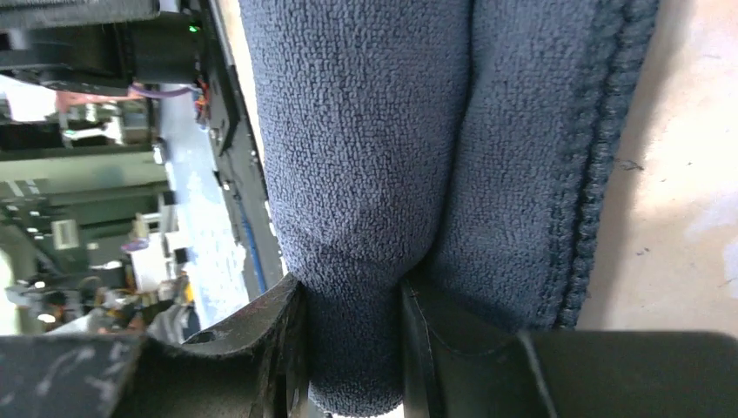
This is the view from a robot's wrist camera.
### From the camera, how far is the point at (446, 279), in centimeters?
11.1

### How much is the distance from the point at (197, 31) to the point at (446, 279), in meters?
0.343

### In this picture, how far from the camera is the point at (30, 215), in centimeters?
390.2

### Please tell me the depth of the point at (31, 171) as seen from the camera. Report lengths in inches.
149.4

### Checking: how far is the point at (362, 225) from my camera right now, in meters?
0.099

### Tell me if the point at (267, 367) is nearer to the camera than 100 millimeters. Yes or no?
yes

